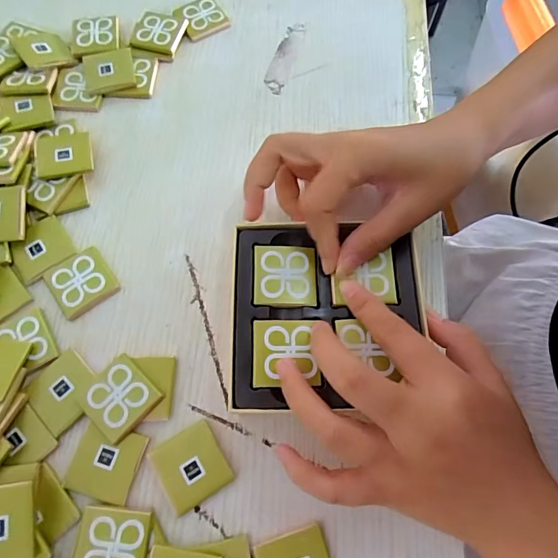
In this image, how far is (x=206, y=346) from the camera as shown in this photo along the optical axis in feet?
0.817

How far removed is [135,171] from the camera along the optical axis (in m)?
0.285

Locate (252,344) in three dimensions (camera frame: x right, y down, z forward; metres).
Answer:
(-0.014, 0.035, 0.218)

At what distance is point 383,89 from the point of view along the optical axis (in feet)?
1.024

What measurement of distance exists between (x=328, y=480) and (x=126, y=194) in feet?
0.719

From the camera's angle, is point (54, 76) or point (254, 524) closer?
point (254, 524)

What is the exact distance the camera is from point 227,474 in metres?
0.223

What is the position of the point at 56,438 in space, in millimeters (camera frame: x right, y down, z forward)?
(-125, 90, 231)

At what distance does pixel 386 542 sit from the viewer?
0.213m

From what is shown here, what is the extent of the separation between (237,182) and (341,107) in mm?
103

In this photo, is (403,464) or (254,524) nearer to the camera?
(403,464)

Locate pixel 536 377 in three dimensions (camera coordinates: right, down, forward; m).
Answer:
(0.210, 0.080, 0.329)

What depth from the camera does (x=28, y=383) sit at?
0.239m

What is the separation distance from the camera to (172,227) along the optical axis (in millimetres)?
273

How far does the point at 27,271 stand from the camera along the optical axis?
0.863 feet

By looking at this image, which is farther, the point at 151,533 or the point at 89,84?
the point at 89,84

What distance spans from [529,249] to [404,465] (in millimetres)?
305

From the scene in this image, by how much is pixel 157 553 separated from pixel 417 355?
164 mm

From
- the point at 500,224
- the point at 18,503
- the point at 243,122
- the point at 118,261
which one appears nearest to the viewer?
the point at 18,503

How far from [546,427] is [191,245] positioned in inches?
12.00

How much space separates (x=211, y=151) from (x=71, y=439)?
203mm

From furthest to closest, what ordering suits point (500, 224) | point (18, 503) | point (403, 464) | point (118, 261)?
1. point (500, 224)
2. point (118, 261)
3. point (18, 503)
4. point (403, 464)

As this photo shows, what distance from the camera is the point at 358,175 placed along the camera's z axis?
0.209 meters
